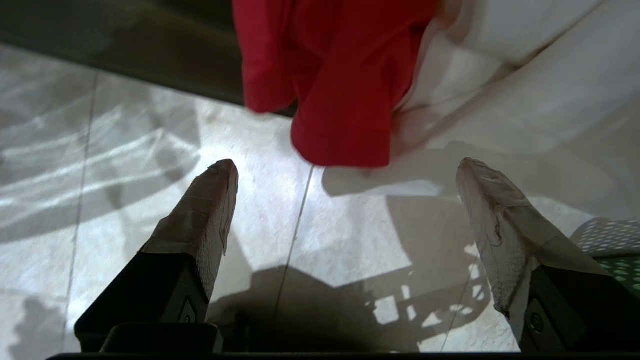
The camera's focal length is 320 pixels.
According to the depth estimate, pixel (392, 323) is 60 cm from the camera.
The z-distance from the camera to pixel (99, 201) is 50 cm.
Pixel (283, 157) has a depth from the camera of 52 cm.
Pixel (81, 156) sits 49 cm from the camera.
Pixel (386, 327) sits 60 cm from the camera.
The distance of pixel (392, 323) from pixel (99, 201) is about 54 cm.
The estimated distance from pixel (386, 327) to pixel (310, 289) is 17 cm.
